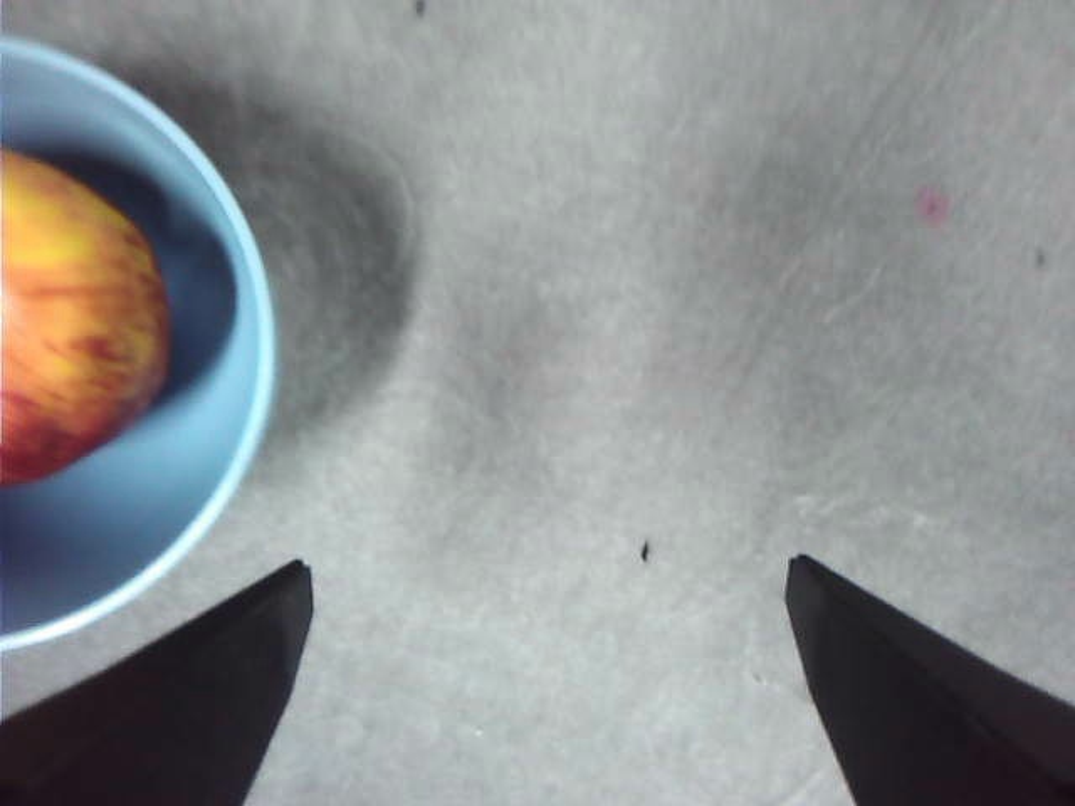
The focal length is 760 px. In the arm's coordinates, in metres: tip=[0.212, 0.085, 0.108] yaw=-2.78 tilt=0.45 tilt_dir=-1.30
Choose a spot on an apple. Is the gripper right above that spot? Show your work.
Apple: at (66, 311)
Where the gripper would land: (537, 529)
Error right in the picture ≈ -0.090 m
Error up in the picture ≈ 0.047 m
Picture right, in the arm's axes = (cos(yaw), sin(yaw)) = (cos(-2.78), sin(-2.78)) = (-0.935, -0.354)
Picture up, in the arm's axes = (-sin(yaw), cos(yaw)) = (0.354, -0.935)
Move = error right * picture right + error up * picture up = -0.090 * (-0.935, -0.354) + 0.047 * (0.354, -0.935) = (0.101, -0.012) m
New position = tip + move = (0.212, 0.085) + (0.101, -0.012) = (0.313, 0.073) m
Distance to move = sqrt(0.101^2 + (-0.012)^2) = 0.102 m
Lined up (within 0.02 m)? 0.102 >= 0.02, so no
